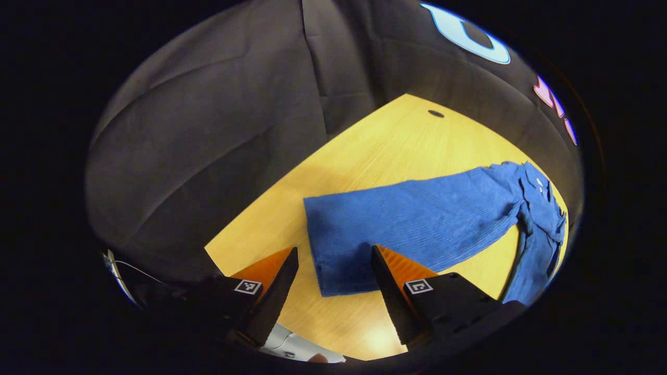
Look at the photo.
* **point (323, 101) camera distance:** 60.1 centimetres
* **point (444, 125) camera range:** 36.0 centimetres
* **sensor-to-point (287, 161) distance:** 63.4 centimetres
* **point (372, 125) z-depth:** 33.9 centimetres
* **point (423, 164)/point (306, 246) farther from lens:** point (423, 164)
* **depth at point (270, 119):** 47.9 centimetres
